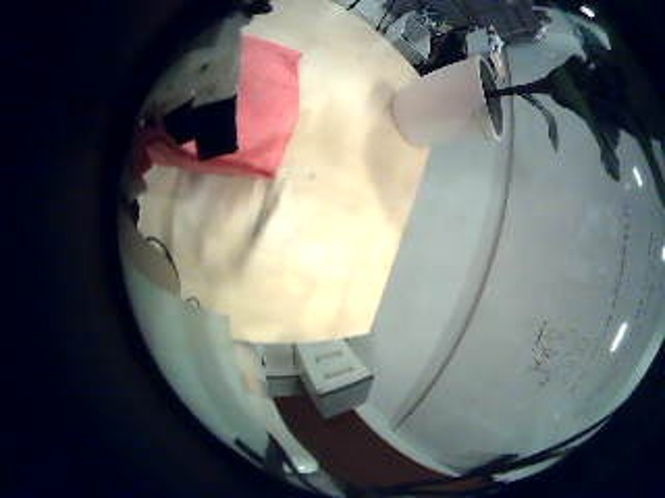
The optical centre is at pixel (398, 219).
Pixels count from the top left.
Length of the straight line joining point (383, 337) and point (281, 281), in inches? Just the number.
38

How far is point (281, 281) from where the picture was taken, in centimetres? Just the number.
22

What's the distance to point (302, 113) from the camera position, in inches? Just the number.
8

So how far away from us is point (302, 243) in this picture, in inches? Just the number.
10

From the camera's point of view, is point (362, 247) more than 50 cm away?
No

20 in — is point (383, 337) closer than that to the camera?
No

